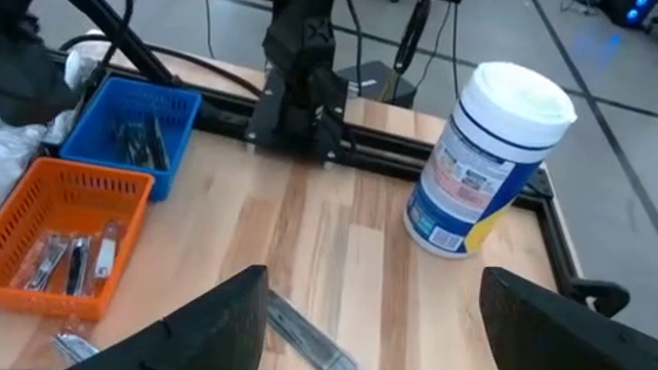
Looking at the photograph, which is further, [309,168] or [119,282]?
[309,168]

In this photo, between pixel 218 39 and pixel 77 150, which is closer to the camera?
pixel 77 150

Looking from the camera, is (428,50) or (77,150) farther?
(428,50)

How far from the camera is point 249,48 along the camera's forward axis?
247.5cm

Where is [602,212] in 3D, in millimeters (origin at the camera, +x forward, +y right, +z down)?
(2128, 1319, 134)

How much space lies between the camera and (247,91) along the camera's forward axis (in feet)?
2.265

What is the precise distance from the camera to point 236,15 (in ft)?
8.878

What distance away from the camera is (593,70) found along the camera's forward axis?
3.298m

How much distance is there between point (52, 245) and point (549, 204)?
2.021 feet

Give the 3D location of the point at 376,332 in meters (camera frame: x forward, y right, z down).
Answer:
(0.447, 0.048, 0.150)

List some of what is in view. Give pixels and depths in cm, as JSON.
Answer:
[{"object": "large white-lidded jar", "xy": [485, 165], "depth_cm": 44.1}, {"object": "blue tray", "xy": [141, 123], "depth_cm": 56.6}, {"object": "silvery stick", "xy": [311, 347], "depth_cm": 42.0}, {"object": "orange tray", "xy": [50, 227], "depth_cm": 44.8}]

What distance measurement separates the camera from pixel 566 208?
2.092 meters

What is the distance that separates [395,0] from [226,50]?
1583 mm

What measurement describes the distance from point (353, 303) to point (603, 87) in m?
3.384

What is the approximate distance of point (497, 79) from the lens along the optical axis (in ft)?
1.446

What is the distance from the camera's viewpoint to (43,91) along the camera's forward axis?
32.8 centimetres

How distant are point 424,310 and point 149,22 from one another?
2.471 metres

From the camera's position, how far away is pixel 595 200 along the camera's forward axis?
218.8 centimetres
